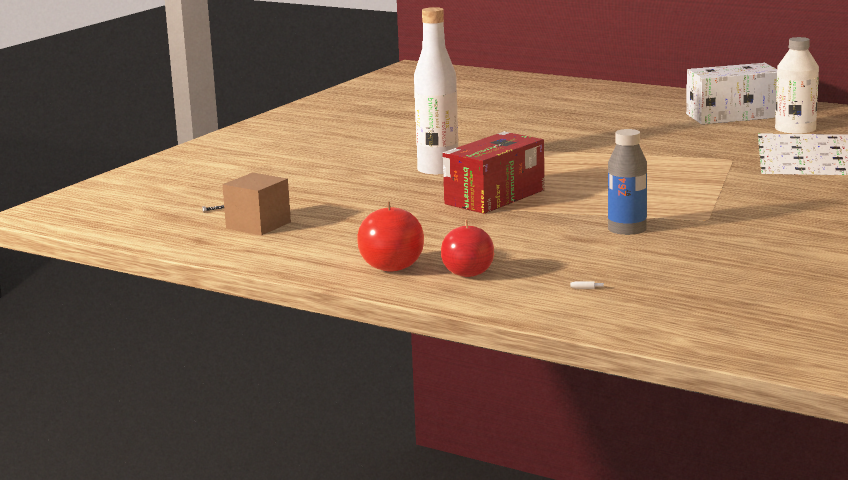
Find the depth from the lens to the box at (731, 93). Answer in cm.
242
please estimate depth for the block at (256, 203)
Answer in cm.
199
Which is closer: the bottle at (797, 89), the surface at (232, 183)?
surface at (232, 183)
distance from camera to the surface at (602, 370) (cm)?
162
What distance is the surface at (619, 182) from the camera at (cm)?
193
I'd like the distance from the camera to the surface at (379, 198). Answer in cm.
213
